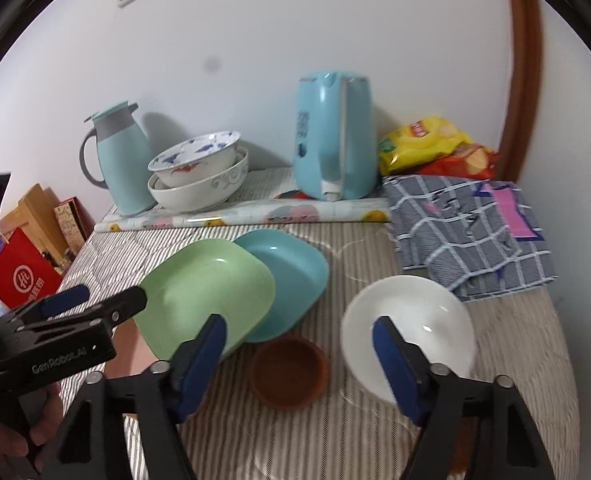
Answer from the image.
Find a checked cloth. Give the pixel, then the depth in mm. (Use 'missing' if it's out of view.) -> (470,230), 275 mm
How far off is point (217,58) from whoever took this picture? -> 367 mm
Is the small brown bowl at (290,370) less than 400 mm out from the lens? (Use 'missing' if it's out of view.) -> yes
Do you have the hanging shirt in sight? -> no
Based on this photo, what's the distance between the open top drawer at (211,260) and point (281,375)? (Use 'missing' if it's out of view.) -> missing
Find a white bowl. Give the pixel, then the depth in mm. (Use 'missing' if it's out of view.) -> (410,330), 210 mm
